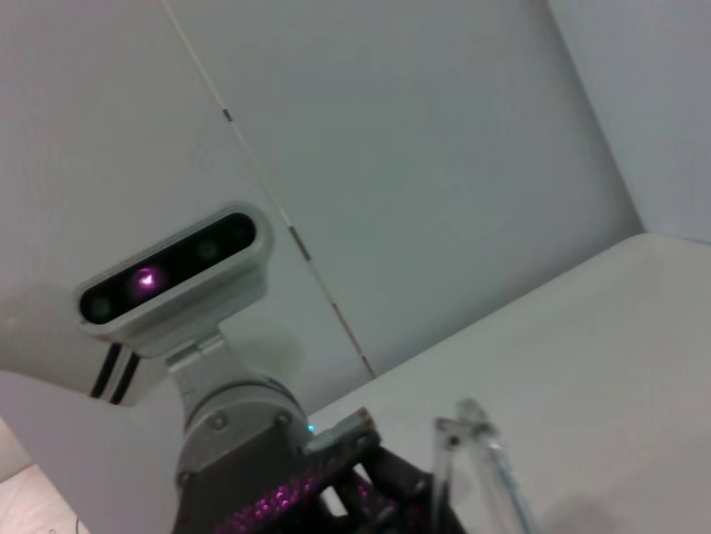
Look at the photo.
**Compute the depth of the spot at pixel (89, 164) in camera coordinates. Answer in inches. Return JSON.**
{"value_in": 28.5}

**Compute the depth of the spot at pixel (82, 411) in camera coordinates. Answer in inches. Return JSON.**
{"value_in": 30.8}

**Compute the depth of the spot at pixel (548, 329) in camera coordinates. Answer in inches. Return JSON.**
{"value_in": 28.8}

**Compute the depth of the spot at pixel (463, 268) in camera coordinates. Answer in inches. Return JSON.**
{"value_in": 32.7}

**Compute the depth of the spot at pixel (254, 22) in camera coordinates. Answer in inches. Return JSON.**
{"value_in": 28.3}

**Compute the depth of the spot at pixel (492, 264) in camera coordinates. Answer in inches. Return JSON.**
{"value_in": 33.0}

